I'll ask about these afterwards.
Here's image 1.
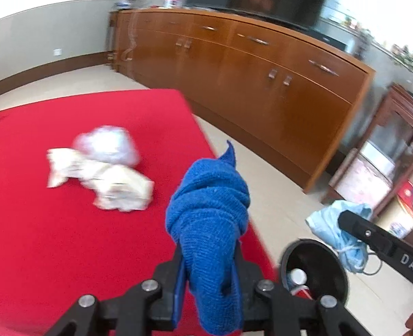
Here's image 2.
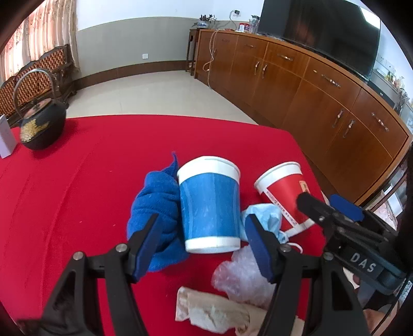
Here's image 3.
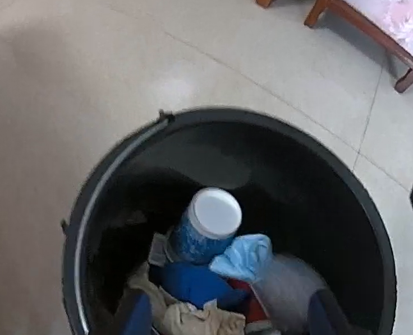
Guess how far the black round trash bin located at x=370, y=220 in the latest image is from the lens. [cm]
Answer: 25.6
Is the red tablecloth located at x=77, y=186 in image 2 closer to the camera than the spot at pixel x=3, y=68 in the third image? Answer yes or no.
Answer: Yes.
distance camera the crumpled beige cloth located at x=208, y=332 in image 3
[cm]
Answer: 24.2
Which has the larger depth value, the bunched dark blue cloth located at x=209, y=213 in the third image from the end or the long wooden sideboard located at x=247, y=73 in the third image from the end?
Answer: long wooden sideboard
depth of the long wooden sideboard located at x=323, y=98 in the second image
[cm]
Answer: 66.4
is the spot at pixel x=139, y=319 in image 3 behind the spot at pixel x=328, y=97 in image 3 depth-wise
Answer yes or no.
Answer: No.
